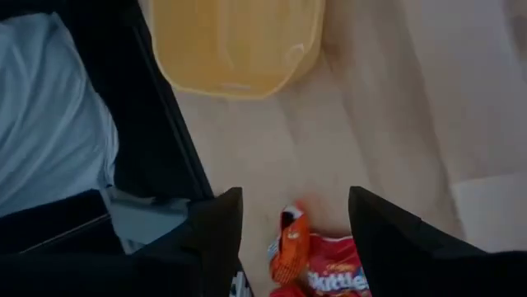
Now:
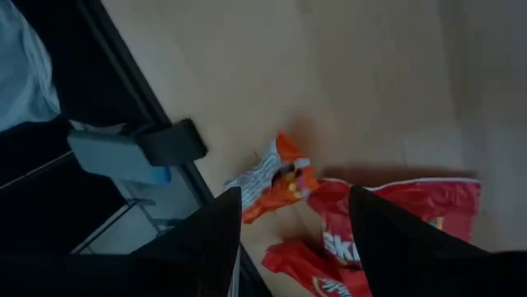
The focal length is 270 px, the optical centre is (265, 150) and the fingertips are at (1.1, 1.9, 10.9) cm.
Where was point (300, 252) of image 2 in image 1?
[295, 293]
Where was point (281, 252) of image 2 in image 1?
[281, 295]
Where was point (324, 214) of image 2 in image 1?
[306, 255]
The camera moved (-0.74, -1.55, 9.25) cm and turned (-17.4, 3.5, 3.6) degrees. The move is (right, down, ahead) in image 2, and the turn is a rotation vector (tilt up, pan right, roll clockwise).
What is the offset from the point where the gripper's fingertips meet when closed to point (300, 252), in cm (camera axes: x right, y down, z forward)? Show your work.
Match in image 1: (295, 293)
Lens distortion: small
Corrected for the turn = (295, 293) rotated by (17.4, -3.5, -3.6) degrees = (282, 198)
Shift in y = 198 - 252 = -54 px
Pixels from centre = 198 - 150 = 48 px
Depth = (focal length * move down - pixels from centre * move ahead) / shift = (270 * (-1.55) - 48 * 9.25) / (-54) = (-418.5 - 444) / (-54) = -862.5 / (-54) = 16.0 cm
Right of the camera = (x - centre x) * depth / focal length = (300 - 265) * 16.0 / 270 = 2.1 cm
Down from the camera = (y - centre y) * depth / focal length = (252 - 150) * 16.0 / 270 = 6.0 cm
From the fingertips = (right, down, depth) - fingertips = (2.1, 6.0, 16.0) - (1.1, 1.9, 10.9) = (1.0, 4.1, 5.1) cm
Would the fingertips close on that exact spot? no
